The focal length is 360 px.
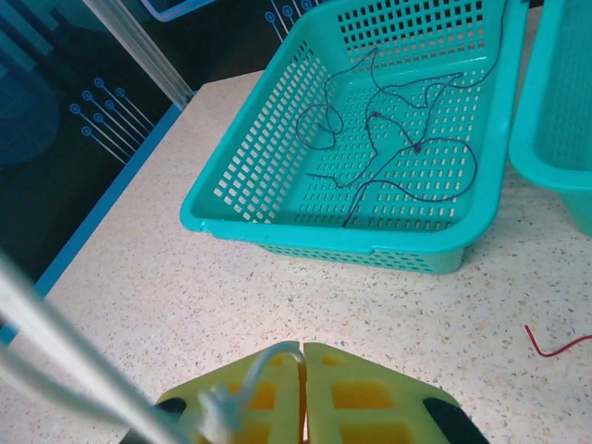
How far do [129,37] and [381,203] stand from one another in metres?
0.658

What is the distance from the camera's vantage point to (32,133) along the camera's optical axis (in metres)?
0.622

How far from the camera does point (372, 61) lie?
1.548 ft

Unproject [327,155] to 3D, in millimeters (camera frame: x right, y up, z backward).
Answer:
(37, 85, -442)

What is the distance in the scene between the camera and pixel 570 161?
26.1 cm

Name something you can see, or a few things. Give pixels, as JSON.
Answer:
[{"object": "whitish cable", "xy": [261, 363]}]

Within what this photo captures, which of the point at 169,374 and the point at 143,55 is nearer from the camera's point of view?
the point at 169,374

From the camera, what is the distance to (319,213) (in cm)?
39.3

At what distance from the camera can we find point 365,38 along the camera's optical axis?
0.458m

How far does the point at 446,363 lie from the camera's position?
10.07 inches

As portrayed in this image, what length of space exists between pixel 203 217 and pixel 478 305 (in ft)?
0.787

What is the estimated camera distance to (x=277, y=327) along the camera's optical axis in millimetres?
339

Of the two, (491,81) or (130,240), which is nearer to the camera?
(491,81)

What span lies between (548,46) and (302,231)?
20.6 centimetres

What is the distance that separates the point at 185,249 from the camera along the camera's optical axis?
47.7 centimetres

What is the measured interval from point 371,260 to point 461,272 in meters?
0.071

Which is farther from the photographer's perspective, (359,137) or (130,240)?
(130,240)

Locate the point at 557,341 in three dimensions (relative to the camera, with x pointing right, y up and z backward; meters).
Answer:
(0.168, -0.075, -0.232)
